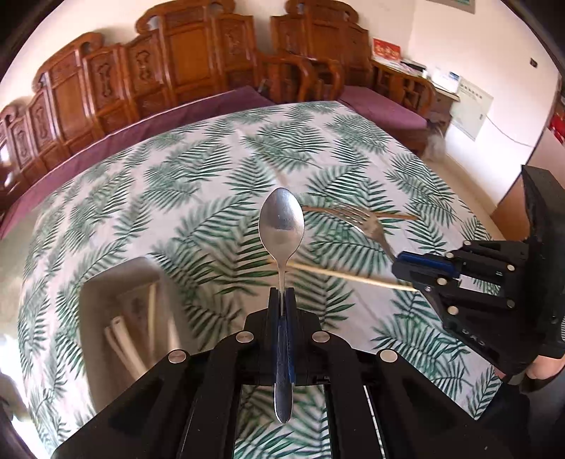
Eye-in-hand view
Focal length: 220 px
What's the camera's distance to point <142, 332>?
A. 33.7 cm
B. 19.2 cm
B
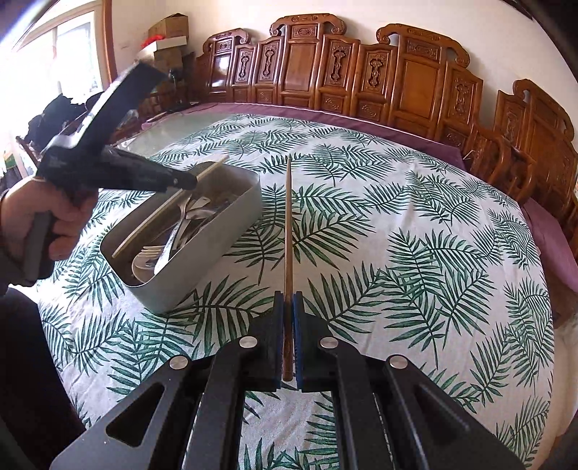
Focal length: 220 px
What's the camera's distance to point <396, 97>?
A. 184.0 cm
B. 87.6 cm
B
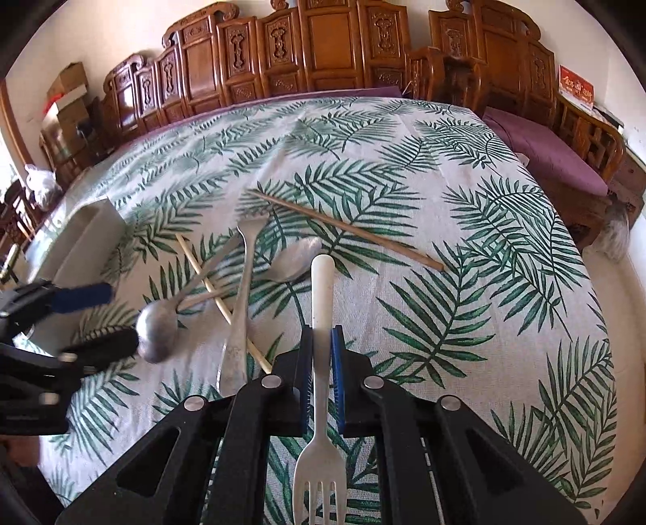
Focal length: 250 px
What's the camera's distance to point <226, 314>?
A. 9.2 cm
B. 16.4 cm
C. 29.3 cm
B
